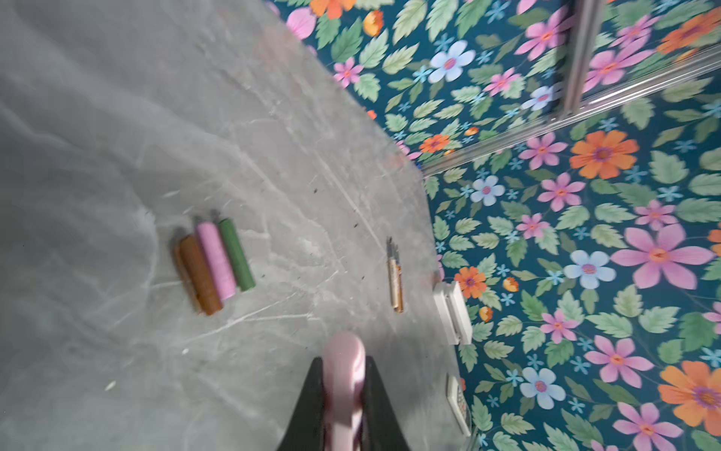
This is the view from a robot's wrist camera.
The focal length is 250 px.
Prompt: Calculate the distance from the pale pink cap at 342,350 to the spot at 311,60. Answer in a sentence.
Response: The vector from the pale pink cap at 342,350 to the spot at 311,60 has a length of 17.7 inches.

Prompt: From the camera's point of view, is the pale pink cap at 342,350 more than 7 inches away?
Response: No.

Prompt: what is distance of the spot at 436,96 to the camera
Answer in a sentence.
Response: The range from the camera to the spot at 436,96 is 23.2 inches.

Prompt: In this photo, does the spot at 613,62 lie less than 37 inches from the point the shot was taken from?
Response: Yes.

